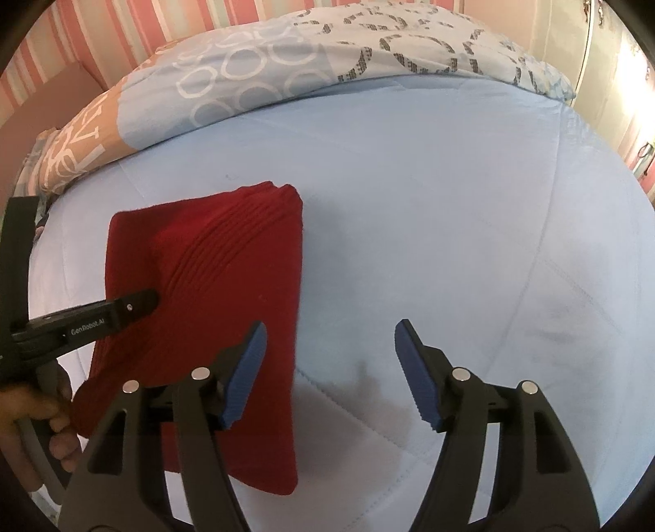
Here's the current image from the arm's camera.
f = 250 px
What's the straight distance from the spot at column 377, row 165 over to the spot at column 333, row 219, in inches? Roughly 4.0 in.
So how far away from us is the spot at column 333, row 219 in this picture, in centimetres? 26.3 cm or so.
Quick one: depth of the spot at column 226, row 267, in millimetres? Depth: 183 mm.
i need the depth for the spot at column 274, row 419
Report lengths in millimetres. Around 123 mm.
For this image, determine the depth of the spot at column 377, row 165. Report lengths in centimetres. It's 29.8 cm away.
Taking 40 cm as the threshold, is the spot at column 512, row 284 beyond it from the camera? no
